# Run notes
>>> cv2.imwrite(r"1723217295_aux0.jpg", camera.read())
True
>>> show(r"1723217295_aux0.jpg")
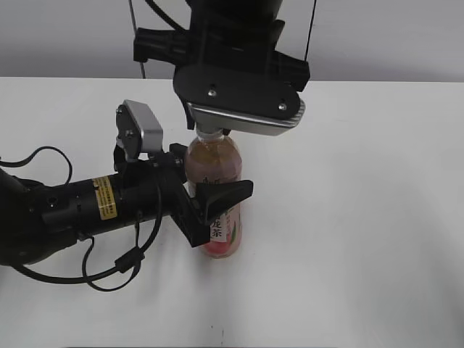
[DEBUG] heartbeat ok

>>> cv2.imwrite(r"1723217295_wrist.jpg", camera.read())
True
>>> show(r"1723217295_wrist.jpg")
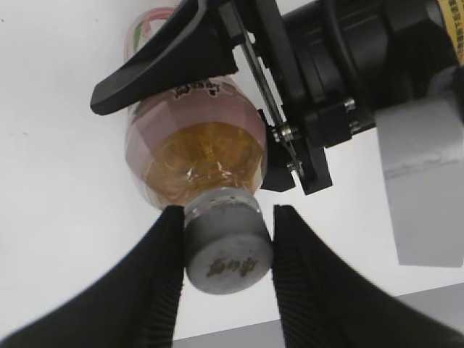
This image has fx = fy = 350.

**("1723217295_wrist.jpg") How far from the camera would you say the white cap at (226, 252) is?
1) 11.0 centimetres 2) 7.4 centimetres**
1) 11.0 centimetres

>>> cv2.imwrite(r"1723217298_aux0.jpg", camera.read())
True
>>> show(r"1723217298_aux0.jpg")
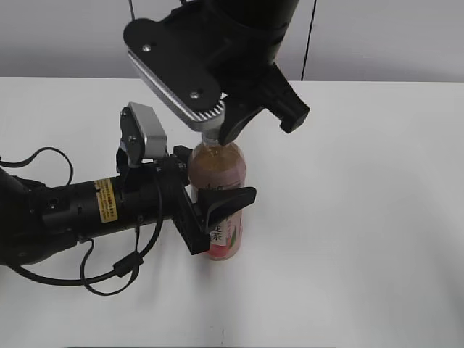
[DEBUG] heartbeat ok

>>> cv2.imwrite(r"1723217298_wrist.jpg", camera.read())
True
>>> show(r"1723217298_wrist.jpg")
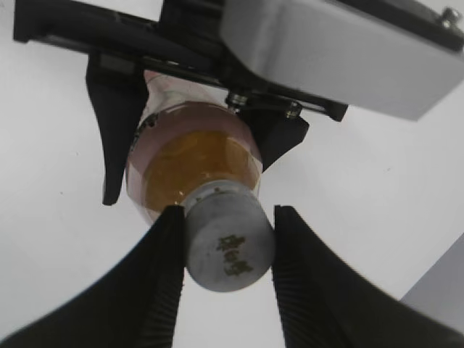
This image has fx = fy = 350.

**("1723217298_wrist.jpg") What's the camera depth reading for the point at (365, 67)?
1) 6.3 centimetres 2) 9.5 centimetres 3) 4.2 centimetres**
2) 9.5 centimetres

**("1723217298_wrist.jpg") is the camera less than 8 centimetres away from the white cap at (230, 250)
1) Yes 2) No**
2) No

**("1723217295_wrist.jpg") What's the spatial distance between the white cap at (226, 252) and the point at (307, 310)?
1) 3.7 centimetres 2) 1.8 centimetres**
1) 3.7 centimetres

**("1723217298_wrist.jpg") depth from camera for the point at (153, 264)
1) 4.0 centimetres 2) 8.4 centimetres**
2) 8.4 centimetres

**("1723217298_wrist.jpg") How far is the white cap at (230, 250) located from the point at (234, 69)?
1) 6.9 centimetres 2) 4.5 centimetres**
1) 6.9 centimetres

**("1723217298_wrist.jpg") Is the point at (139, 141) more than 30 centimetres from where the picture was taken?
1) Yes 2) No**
2) No

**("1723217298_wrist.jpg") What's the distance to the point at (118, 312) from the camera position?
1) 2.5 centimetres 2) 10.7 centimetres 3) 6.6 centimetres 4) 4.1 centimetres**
3) 6.6 centimetres

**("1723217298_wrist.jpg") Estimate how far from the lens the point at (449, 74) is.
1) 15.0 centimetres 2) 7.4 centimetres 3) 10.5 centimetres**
3) 10.5 centimetres

